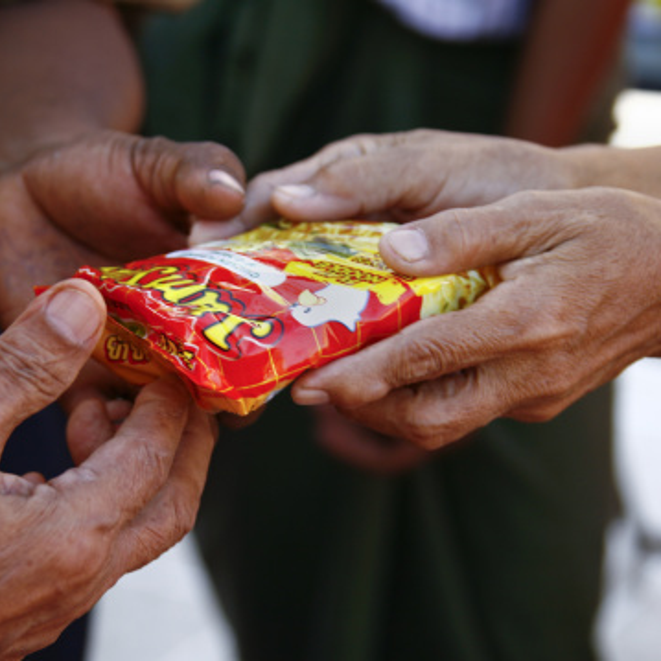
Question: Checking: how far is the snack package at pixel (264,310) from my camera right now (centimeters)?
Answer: 37.9 cm, roughly.

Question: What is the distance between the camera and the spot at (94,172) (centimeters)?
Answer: I'd estimate 44.3 cm.

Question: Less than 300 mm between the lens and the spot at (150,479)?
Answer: no

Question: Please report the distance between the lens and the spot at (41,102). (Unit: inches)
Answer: Approximately 19.2 in.

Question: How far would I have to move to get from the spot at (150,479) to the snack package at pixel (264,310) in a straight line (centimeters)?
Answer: roughly 5.6 cm

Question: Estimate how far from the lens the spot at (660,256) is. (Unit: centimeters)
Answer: It's roughly 40.6 cm from the lens.

